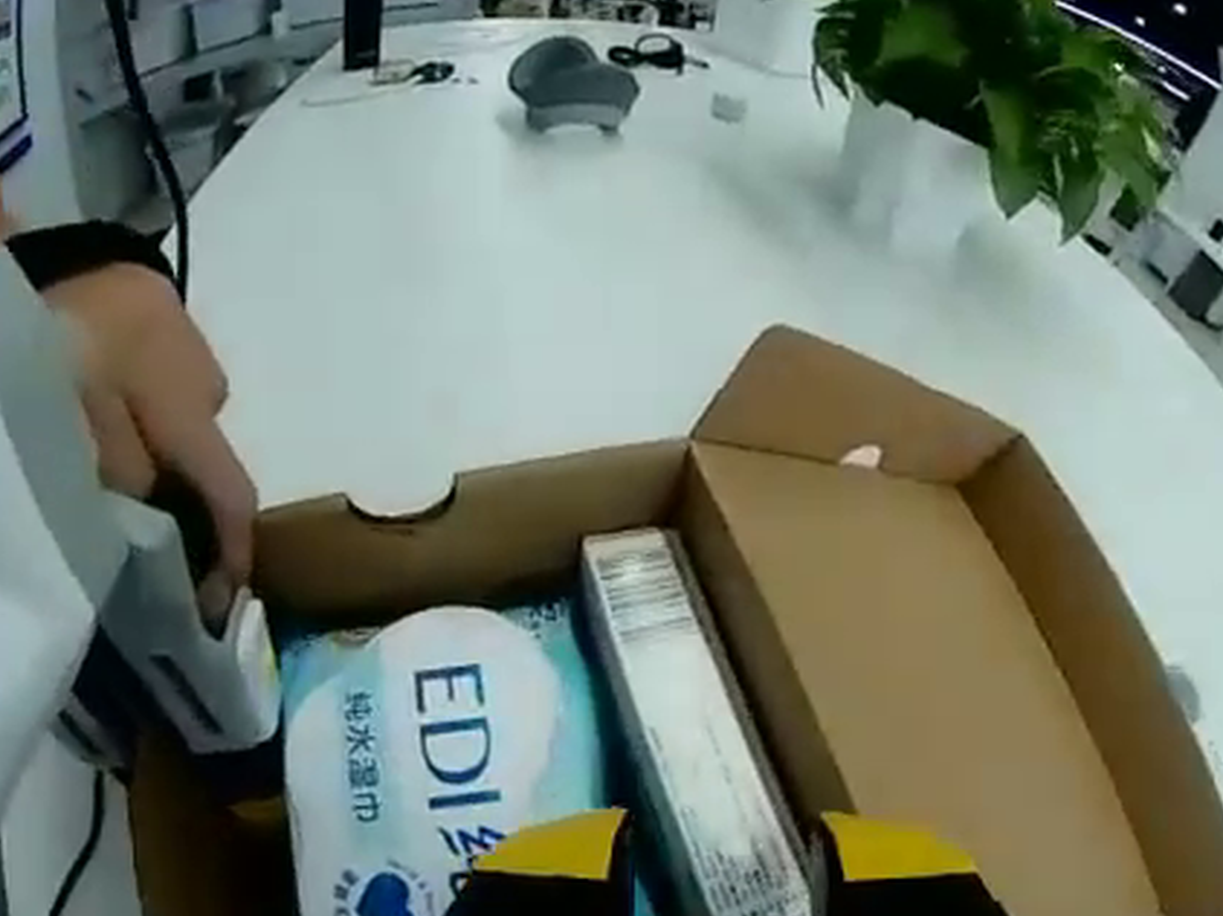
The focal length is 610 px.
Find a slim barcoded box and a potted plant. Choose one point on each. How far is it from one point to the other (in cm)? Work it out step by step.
Slim barcoded box: at (731, 847), depth ≈ 12.5 cm
Potted plant: at (1059, 97), depth ≈ 31.2 cm
Offset in the image plane ≈ 48.4 cm
Depth offset = 31.2 − 12.5 = 18.7 cm
Total distance = √(offset in the image plane² + depth offset²) = √(48.4² + 18.7²) = 51.9 cm
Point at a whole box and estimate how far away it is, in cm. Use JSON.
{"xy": [952, 673], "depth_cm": 16.2}
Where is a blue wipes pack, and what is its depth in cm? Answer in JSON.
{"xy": [441, 731], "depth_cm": 12.9}
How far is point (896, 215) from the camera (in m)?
0.456
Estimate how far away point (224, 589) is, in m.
0.099
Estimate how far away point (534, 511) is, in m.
0.150
